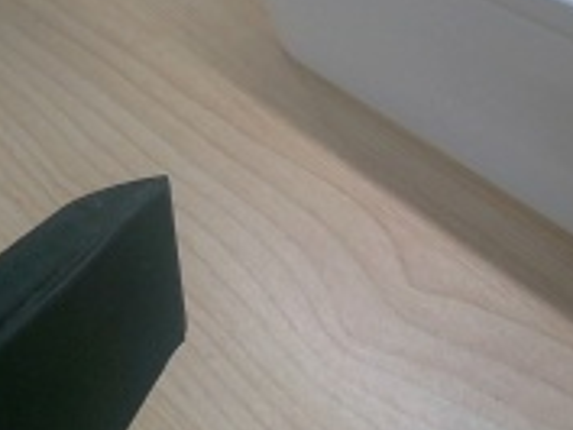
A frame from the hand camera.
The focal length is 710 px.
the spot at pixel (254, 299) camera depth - 23.7 cm.
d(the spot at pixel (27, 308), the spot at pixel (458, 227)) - 17.8 cm.
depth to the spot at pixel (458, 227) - 23.0 cm.
